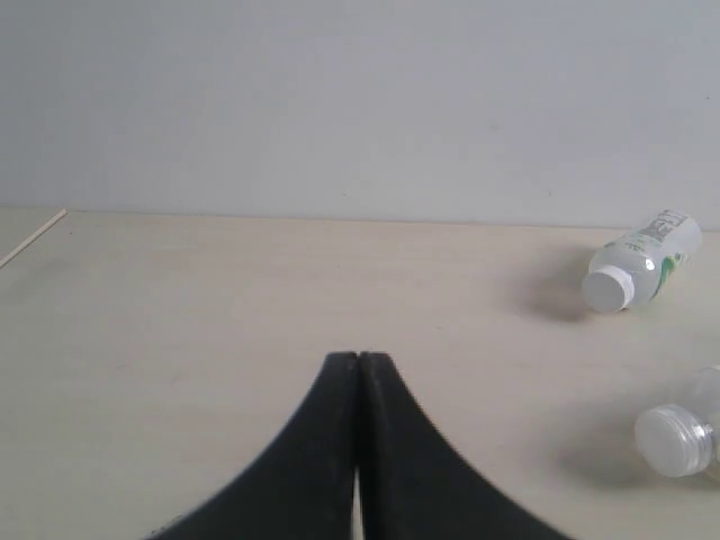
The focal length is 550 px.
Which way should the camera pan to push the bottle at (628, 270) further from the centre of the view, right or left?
left
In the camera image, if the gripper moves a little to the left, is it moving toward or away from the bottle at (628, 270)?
away from
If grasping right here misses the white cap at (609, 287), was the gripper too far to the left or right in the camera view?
left
